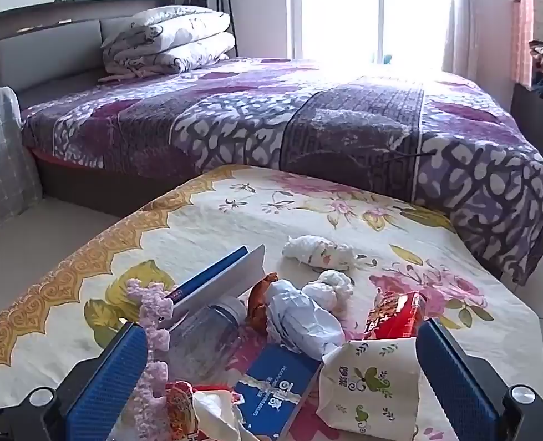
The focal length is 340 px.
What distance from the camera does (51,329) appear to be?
32.6 cm

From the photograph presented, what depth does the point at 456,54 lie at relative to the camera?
1930 millimetres

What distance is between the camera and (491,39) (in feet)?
5.968

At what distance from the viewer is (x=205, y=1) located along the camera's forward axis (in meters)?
2.170

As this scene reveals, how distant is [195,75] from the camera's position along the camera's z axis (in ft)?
4.947

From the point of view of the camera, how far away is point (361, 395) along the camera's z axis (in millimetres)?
231

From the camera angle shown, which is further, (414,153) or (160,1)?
(160,1)

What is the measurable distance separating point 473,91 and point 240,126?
953 mm

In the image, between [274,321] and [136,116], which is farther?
[136,116]

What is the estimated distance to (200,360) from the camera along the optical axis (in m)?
0.268

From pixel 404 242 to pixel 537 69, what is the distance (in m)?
1.739

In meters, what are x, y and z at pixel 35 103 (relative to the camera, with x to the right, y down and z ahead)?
(-1.208, -0.607, 1.373)

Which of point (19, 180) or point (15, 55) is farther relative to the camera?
point (15, 55)

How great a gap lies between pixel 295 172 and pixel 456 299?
0.409 metres

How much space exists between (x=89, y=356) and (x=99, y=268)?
0.506 feet

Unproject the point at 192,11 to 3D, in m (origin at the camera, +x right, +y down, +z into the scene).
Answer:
(-0.474, -1.241, 1.720)

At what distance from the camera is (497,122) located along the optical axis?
689mm

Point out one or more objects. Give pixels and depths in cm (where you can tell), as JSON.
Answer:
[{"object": "cream leaf-print pack", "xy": [369, 391], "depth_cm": 23.0}, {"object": "clear plastic bottle", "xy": [208, 333]}, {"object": "blue flat box", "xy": [281, 391], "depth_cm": 25.5}, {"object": "blue-white booklet", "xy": [217, 280], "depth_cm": 31.2}, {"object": "pink knitted strip", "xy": [152, 380], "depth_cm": 22.1}, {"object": "red snack bag", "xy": [394, 316], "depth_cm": 28.0}]
